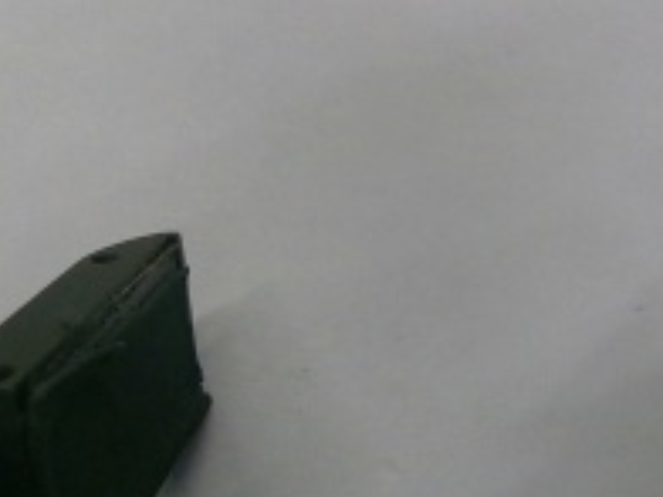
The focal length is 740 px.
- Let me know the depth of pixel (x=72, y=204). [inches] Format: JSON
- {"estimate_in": 4.8}
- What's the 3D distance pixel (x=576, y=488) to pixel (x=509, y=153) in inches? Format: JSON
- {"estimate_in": 2.1}
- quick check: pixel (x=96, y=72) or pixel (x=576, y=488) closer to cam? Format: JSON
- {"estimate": "pixel (x=576, y=488)"}
